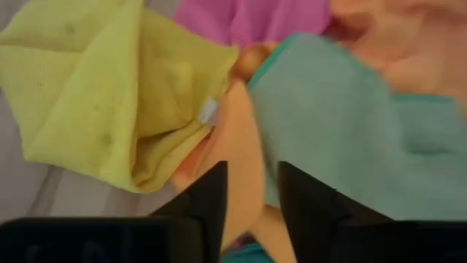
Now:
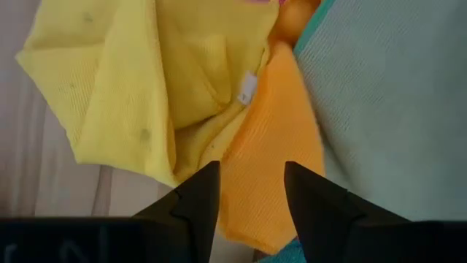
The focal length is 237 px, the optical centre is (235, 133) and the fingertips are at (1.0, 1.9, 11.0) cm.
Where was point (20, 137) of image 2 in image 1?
out of view
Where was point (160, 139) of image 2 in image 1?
[124, 144]
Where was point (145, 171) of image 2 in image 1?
[100, 174]
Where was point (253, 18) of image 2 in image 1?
[217, 56]
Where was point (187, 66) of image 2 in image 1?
[158, 83]
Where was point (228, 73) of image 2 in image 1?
[192, 96]
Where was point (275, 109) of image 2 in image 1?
[228, 129]
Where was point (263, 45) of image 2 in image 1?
[224, 78]
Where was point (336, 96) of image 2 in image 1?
[277, 127]
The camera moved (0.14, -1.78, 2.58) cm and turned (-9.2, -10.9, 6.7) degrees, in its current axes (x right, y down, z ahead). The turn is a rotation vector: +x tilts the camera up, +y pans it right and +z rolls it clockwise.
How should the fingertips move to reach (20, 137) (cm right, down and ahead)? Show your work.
In image 1: out of view, so can't triangulate
Estimated depth ≈ 21.2 cm
Right of the camera ≈ -19.5 cm
Down from the camera ≈ 0.4 cm
From the fingertips = (right, down, depth) - fingertips = (-19.5, 0.4, 21.2) - (1.0, 1.9, 11.0) = (-20.5, -1.5, 10.2) cm
Would closing now pinch that exact spot? no
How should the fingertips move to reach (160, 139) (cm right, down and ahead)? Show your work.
In image 1: (124, 144)
Lens distortion: small
With the camera's turn undone = (124, 144) rotated by (9.2, 10.9, -6.7) degrees = (175, 116)
Disparity in y = 116 - 139 = -23 px
Pixels from centre = 116 - 133 = -17 px
Depth = (focal length × move down - pixels from centre × move ahead) / disparity = (237 × (-1.78) - (-17) × 2.58) / (-23) = (-421.86 - (-43.86)) / (-23) = -378 / (-23) = 16.4 cm
Right of the camera = (x - centre x) × depth / focal length = (160 - 235) × 16.4 / 237 = -5.2 cm
Down from the camera = (y - centre y) × depth / focal length = (139 - 133) × 16.4 / 237 = 0.4 cm
From the fingertips = (right, down, depth) - fingertips = (-5.2, 0.4, 16.4) - (1.0, 1.9, 11.0) = (-6.2, -1.5, 5.4) cm
Would closing now pinch that exact spot? no
